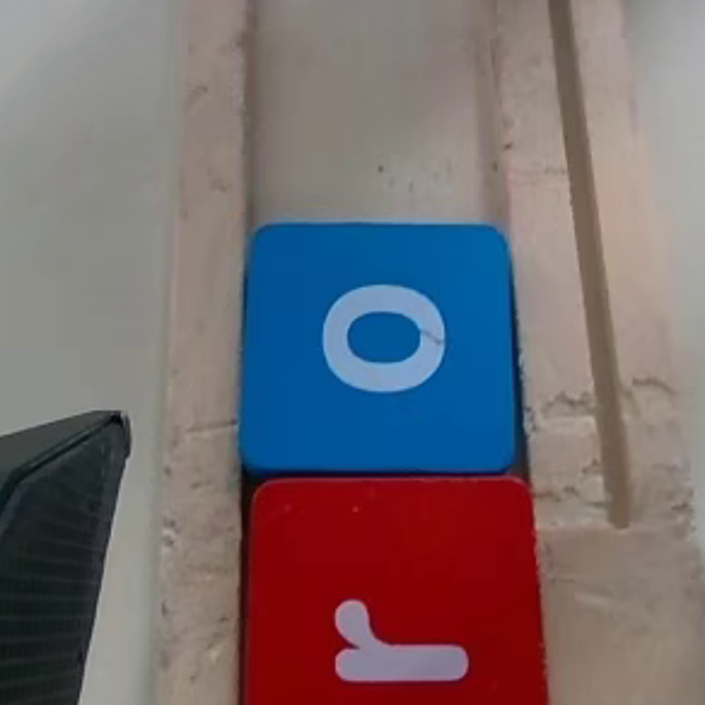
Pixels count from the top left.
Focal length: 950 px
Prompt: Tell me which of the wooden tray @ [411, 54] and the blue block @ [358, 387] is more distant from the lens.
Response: the wooden tray

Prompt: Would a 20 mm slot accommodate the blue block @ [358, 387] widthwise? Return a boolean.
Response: false

